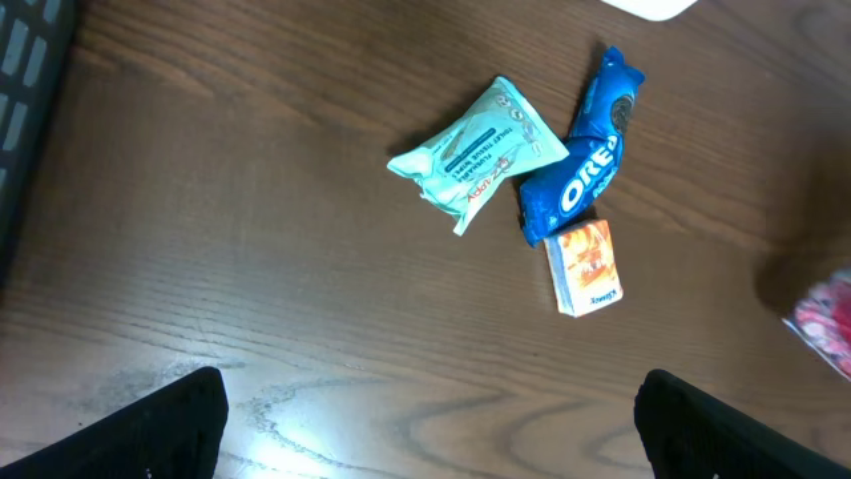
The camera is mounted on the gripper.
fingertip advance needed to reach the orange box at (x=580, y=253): 0.250 m.
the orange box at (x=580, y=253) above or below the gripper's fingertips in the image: Above.
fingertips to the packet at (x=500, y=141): 0.254 m.
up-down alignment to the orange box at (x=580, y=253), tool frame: 0.097 m down.
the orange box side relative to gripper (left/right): Right.
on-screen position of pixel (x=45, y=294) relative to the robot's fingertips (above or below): Above.
